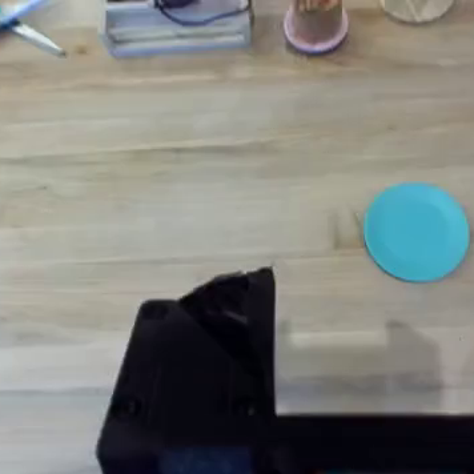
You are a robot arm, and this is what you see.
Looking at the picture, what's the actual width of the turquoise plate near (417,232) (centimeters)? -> 11 centimeters
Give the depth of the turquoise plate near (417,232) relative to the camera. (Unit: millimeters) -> 539 millimeters
